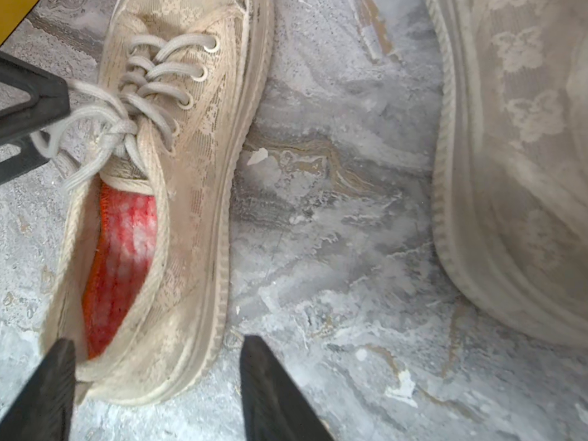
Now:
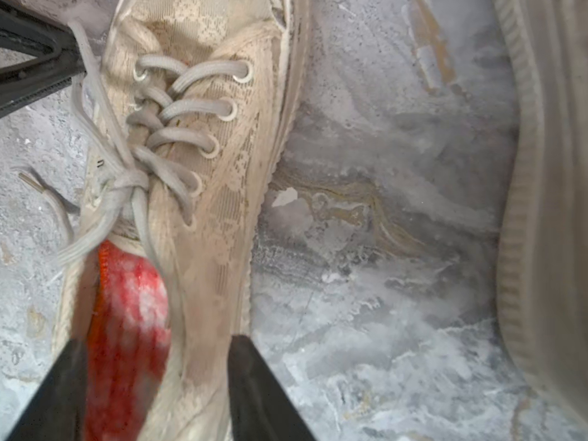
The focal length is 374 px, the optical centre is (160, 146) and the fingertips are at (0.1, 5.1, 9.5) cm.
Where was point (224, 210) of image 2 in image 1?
[198, 149]
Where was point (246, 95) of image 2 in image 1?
[214, 62]
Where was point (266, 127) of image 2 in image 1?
[231, 86]
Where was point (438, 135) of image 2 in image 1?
[381, 96]
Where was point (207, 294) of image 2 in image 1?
[184, 209]
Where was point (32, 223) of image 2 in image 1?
[45, 195]
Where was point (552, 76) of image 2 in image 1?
[452, 31]
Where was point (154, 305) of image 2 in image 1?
[145, 238]
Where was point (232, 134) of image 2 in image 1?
[203, 91]
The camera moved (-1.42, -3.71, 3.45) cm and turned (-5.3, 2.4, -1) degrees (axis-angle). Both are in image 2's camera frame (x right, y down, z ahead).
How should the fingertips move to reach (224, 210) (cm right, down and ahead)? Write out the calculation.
Same point in image 1: (198, 149)
Lens distortion: small
Without the rotation = (198, 149) rotated by (5.3, -2.4, 1) degrees = (183, 115)
Disparity in y = 115 − 210 = -95 px
Pixels from centre = 115 − 146 = -31 px
Depth = (focal length × move down − pixels from centre × move ahead) ÷ disparity = (374 × (-3.71) − (-31) × 3.45) ÷ (-95) = (-1387.54 − (-106.95)) ÷ (-95) = -1280.59 ÷ (-95) = 13.5 cm
Right of the camera = (x − centre x) × depth ÷ focal length = (224 − 160) × 13.5 ÷ 374 = 2.3 cm
Down from the camera = (y − centre y) × depth ÷ focal length = (210 − 146) × 13.5 ÷ 374 = 2.3 cm
From the fingertips = (right, down, depth) − fingertips = (2.3, 2.3, 13.5) − (0.1, 5.1, 9.5) = (2.2, -2.8, 4.0) cm
Would closing now pinch that exact spot? no
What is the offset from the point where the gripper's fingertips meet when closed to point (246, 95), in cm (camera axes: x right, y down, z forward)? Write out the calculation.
Same point in image 1: (214, 62)
Lens distortion: small
Without the rotation = (214, 62) rotated by (5.3, -2.4, 1) degrees = (201, 26)
Disparity in y = 26 − 95 = -69 px
Pixels from centre = 26 − 146 = -120 px
Depth = (focal length × move down − pixels from centre × move ahead) ÷ disparity = (374 × (-3.71) − (-120) × 3.45) ÷ (-69) = (-1387.54 − (-414)) ÷ (-69) = -973.54 ÷ (-69) = 14.1 cm
Right of the camera = (x − centre x) × depth ÷ focal length = (246 − 160) × 14.1 ÷ 374 = 3.2 cm
Down from the camera = (y − centre y) × depth ÷ focal length = (95 − 146) × 14.1 ÷ 374 = -1.9 cm
From the fingertips = (right, down, depth) − fingertips = (3.2, -1.9, 14.1) − (0.1, 5.1, 9.5) = (3.1, -7.0, 4.6) cm
Would closing now pinch that exact spot? no
